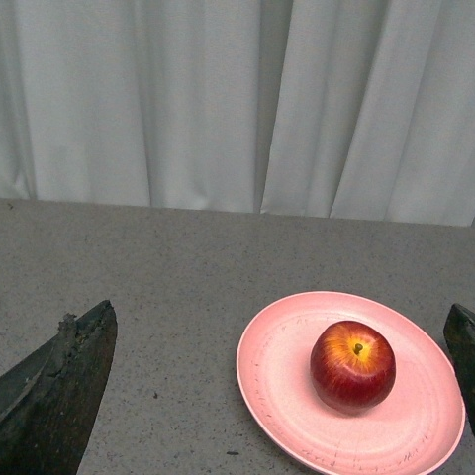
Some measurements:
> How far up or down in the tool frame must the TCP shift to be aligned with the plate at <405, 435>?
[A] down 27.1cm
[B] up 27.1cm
[A] down 27.1cm
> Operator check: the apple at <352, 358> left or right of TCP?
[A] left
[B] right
[B] right
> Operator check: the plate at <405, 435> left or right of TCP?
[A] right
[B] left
[A] right
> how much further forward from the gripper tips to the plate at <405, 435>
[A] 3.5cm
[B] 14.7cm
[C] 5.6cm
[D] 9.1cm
[B] 14.7cm
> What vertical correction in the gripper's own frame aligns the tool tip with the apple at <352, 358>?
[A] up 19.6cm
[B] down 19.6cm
[B] down 19.6cm
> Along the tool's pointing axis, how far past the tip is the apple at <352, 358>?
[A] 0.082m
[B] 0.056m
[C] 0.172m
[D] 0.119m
[C] 0.172m
